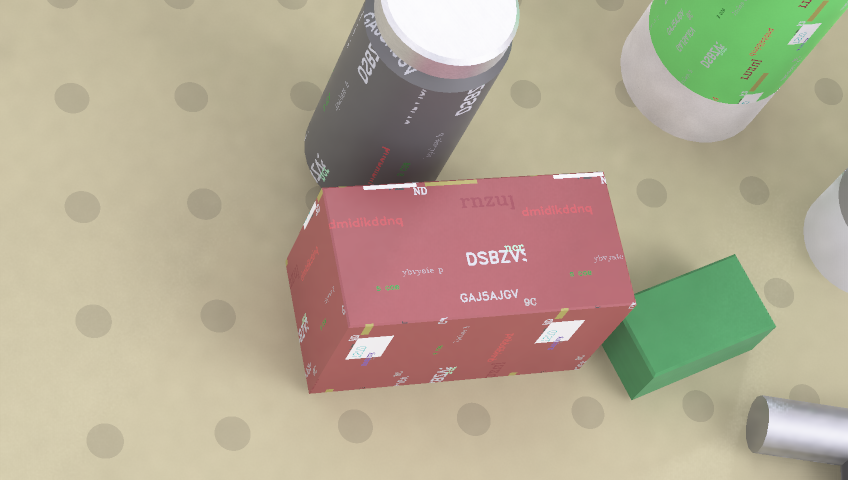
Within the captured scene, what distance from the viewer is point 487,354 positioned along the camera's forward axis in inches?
35.93

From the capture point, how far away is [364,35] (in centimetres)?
86.0

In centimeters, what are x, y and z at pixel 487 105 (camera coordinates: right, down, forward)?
(3.1, -6.6, 100.6)

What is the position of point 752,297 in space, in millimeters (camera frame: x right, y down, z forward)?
(153, 27, 962)

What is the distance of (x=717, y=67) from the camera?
3.183ft

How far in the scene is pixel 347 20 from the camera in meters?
1.00

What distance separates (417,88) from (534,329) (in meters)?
0.12

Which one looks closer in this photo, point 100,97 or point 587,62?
point 100,97

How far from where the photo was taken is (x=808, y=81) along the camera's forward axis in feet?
3.49

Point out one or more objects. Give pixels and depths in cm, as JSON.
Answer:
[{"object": "block", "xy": [687, 327], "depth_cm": 94.6}]

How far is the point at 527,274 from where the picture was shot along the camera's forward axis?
88.2 centimetres

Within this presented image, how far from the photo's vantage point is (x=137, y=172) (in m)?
0.94

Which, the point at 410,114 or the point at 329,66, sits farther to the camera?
the point at 329,66

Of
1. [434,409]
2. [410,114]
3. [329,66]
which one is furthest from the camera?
[329,66]

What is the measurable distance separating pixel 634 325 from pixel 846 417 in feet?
0.36

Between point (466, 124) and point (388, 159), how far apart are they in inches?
1.50

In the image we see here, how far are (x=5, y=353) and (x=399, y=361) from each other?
0.17 meters

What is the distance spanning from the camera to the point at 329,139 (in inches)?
36.44
